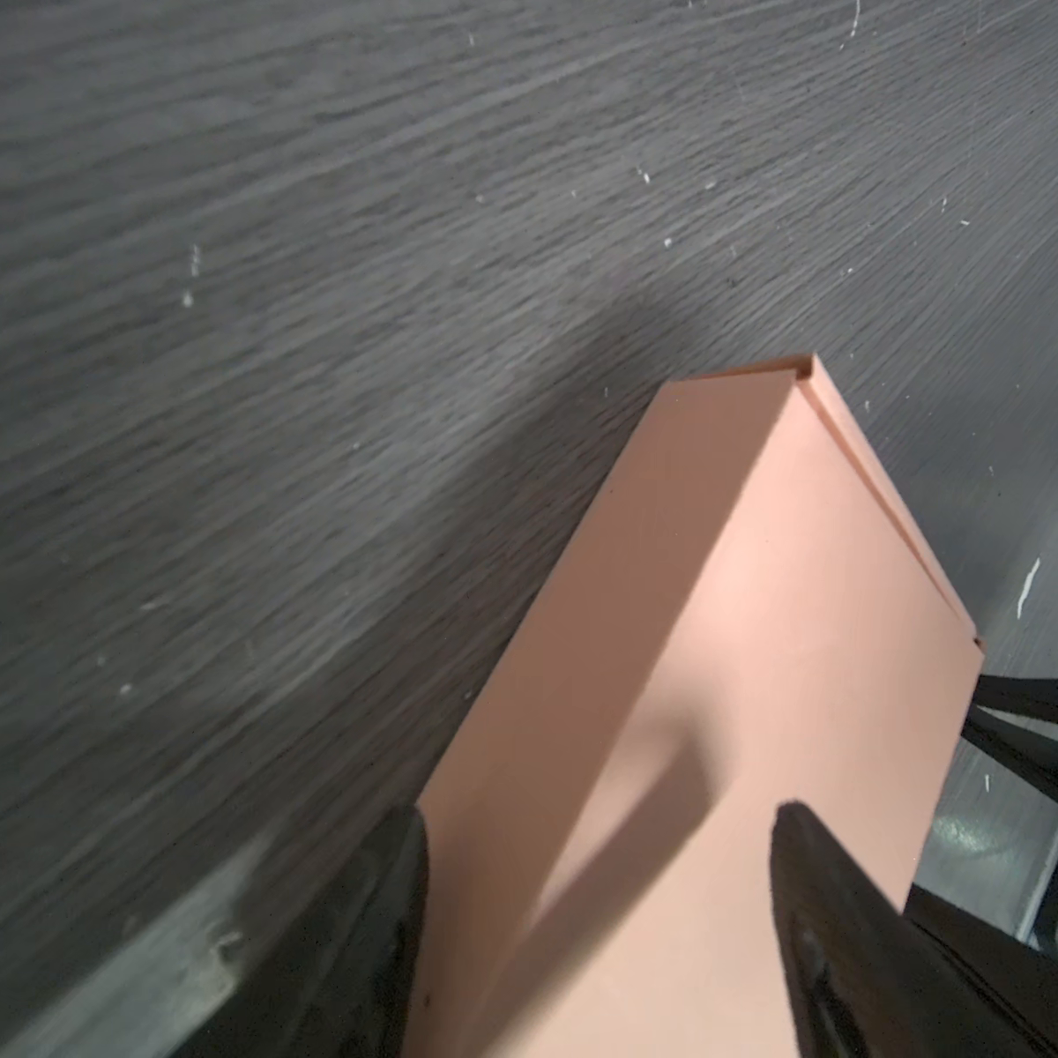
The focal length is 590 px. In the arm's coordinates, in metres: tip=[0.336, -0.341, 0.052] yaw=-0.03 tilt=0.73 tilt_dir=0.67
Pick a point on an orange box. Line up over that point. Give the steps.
Orange box: at (744, 655)
Where the gripper would land: (588, 846)
Gap right in the picture ≈ 0.030 m
Gap up in the picture ≈ 0.025 m
Picture right, in the arm's axes = (cos(yaw), sin(yaw)) = (cos(-0.03), sin(-0.03)) = (1.000, -0.030)
Picture up, in the arm's axes = (-sin(yaw), cos(yaw)) = (0.030, 1.000)
Move = gap right * picture right + gap up * picture up = 0.030 * (1.000, -0.030) + 0.025 * (0.030, 1.000) = (0.031, 0.024) m
Target = tip + move = (0.336, -0.341) + (0.031, 0.024) = (0.367, -0.317) m
Length of the move = sqrt(0.031^2 + 0.024^2) = 0.039 m
Lined up before moving (within 0.02 m)? 0.039 >= 0.02, so no
